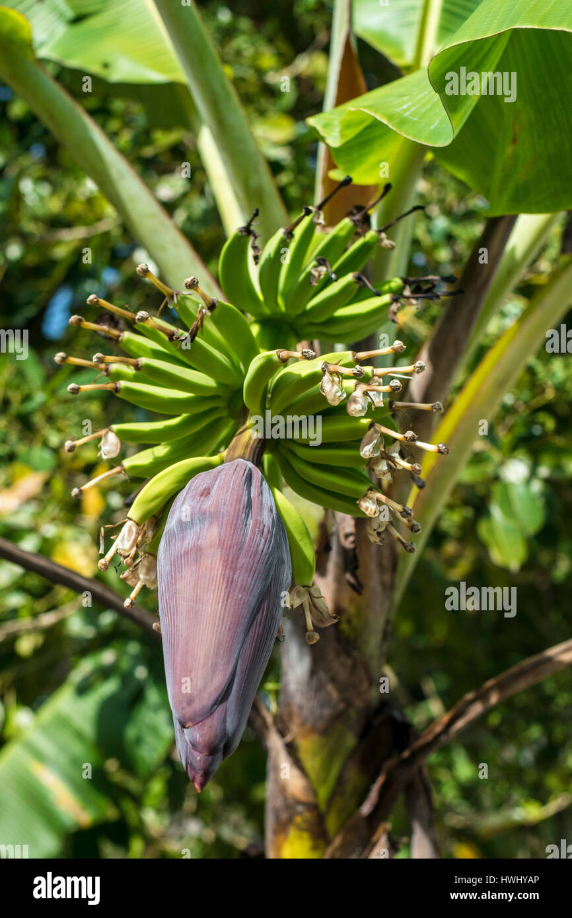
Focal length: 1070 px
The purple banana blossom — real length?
Estimated 9.6 inches.
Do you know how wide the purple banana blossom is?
Close to 3.5 inches.
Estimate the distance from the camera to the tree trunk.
44.2 inches or so.
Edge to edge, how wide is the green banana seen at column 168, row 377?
Approximately 0.8 inches.
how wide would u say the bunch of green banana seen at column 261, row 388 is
About 13.5 inches.
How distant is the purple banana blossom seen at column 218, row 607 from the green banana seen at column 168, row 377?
9.5 inches
